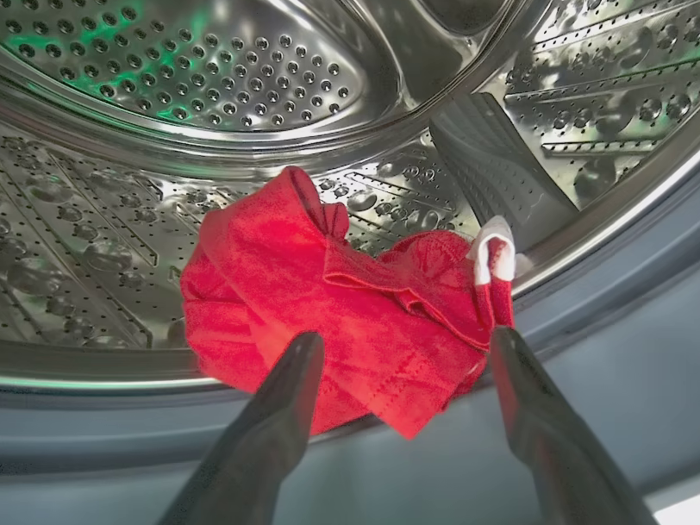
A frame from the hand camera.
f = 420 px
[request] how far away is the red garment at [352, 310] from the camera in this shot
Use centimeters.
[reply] 15.5 cm
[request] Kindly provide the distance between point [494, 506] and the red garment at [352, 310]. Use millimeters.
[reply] 86 mm
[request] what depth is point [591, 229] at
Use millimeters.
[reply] 172 mm
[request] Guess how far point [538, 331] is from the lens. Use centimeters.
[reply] 16.8 cm
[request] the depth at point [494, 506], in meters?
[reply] 0.142 m
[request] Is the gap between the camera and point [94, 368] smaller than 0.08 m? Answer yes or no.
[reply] no
